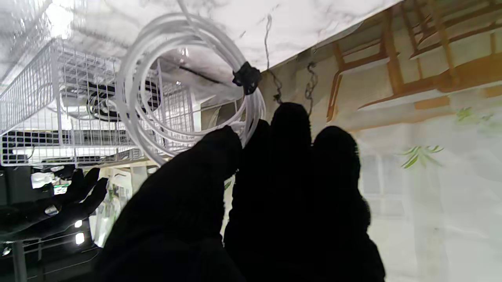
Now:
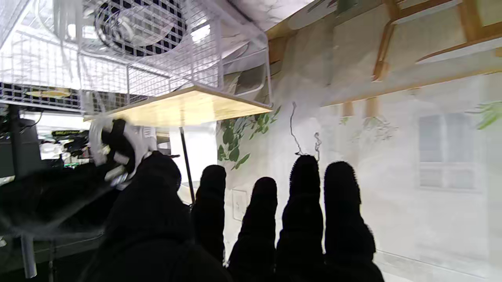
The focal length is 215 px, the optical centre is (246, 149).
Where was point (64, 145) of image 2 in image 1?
[55, 173]
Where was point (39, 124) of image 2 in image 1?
[29, 156]
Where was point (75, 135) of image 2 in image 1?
[65, 162]
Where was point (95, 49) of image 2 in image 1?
[87, 116]
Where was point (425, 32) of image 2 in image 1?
[363, 84]
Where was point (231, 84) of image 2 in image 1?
[213, 115]
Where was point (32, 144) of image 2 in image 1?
[25, 178]
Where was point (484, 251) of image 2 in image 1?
[414, 270]
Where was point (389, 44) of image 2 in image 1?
[338, 91]
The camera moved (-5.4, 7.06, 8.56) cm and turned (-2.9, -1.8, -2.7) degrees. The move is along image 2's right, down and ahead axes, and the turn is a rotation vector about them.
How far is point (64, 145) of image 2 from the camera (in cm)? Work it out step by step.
Same point in image 1: (55, 173)
Lens distortion: small
Corrected for the turn = (55, 173) rotated by (2.9, 1.8, 2.7) degrees = (67, 153)
Disparity in y = 153 - 145 = 8 px, too small to triangulate
Depth by eye ≈ 180.9 cm
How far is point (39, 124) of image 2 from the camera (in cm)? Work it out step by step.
Same point in image 1: (29, 156)
Lens distortion: small
Corrected for the turn = (29, 156) rotated by (2.9, 1.8, 2.7) degrees = (42, 135)
Disparity in y = 135 - 124 = 11 px
Pixels from centre = 135 - 149 = -14 px
Depth = (focal length · move down - pixels from centre · move ahead) / disparity = (215 · 7.06 - (-14) · 8.56) / 11 = (1517.9 - (-119.84)) / 11 = 1637.74 / 11 = 148.9 cm
